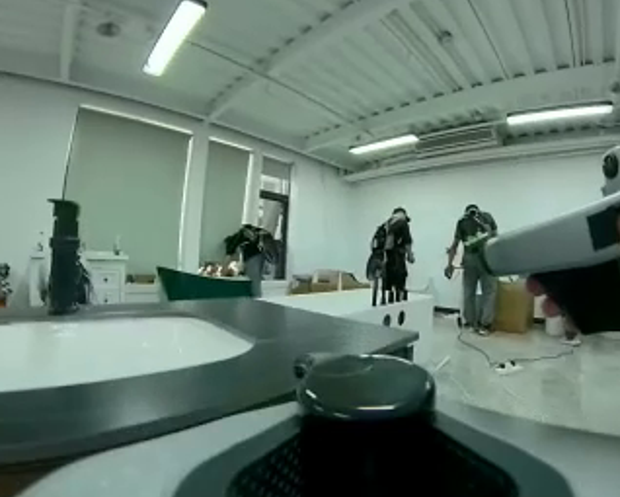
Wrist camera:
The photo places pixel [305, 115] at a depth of 417 centimetres.
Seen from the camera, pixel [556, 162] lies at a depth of 329 centimetres.
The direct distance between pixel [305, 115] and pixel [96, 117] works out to 281 centimetres.
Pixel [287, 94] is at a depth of 359 centimetres.
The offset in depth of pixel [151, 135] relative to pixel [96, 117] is 51 centimetres.
